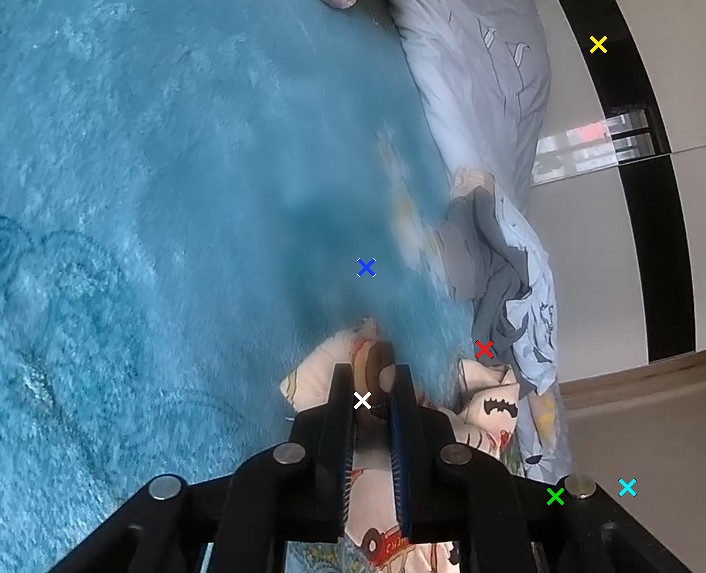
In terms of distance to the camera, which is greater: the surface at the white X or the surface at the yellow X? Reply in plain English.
The surface at the yellow X is further.
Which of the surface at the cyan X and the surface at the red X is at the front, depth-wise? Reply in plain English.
The surface at the red X is closest.
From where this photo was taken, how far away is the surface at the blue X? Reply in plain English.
Close to 0.333 metres.
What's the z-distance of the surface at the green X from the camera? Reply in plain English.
0.068 metres from the camera.
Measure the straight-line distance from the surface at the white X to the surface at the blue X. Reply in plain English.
Looks like 0.220 metres.
